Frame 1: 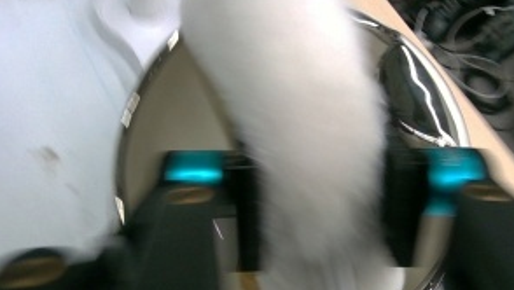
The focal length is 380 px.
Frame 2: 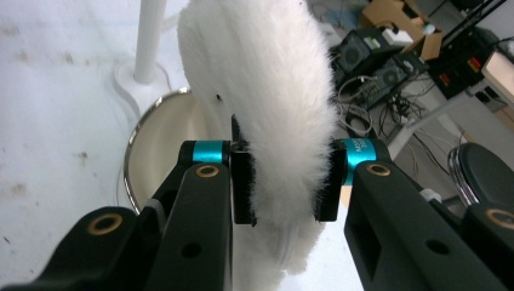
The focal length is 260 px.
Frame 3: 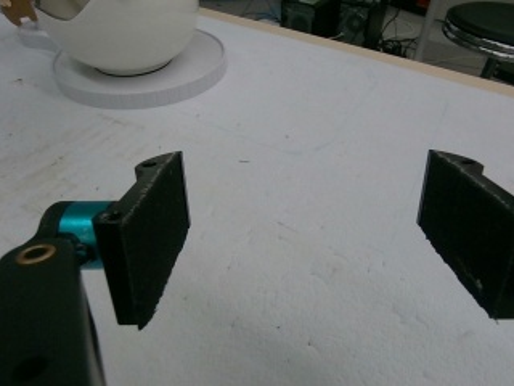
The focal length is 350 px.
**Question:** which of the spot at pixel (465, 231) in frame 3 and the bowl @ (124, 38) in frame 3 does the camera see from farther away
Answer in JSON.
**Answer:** {"value": "bowl @ (124, 38) in frame 3"}

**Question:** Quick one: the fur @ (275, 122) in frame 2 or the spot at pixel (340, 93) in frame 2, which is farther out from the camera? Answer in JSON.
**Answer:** {"value": "spot at pixel (340, 93) in frame 2"}

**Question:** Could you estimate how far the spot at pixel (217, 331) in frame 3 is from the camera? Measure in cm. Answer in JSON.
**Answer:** {"value_cm": 16.7}

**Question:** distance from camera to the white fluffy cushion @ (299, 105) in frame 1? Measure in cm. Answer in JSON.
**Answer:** {"value_cm": 8.2}

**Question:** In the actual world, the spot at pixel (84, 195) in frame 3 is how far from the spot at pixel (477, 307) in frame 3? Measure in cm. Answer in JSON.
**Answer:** {"value_cm": 24.0}

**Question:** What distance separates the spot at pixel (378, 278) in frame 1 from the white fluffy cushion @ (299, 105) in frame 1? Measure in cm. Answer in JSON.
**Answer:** {"value_cm": 4.5}

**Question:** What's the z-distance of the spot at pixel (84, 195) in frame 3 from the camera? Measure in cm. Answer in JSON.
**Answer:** {"value_cm": 23.3}

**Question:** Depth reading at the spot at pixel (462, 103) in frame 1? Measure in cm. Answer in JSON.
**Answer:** {"value_cm": 32.0}

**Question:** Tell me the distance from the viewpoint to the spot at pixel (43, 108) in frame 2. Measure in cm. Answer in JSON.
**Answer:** {"value_cm": 24.7}

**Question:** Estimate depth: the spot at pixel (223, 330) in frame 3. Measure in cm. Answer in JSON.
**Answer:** {"value_cm": 16.7}

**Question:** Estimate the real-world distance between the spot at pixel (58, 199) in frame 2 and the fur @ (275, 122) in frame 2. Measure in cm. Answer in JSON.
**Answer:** {"value_cm": 22.1}

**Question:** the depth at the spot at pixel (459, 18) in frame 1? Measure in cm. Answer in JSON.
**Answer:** {"value_cm": 131.3}

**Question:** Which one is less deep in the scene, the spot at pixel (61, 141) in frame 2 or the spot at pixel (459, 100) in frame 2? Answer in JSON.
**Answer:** {"value": "spot at pixel (61, 141) in frame 2"}

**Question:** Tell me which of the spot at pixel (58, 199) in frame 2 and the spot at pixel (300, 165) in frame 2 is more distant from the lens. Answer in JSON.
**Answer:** {"value": "spot at pixel (58, 199) in frame 2"}

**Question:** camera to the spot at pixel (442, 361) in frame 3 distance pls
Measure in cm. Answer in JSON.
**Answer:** {"value_cm": 15.4}

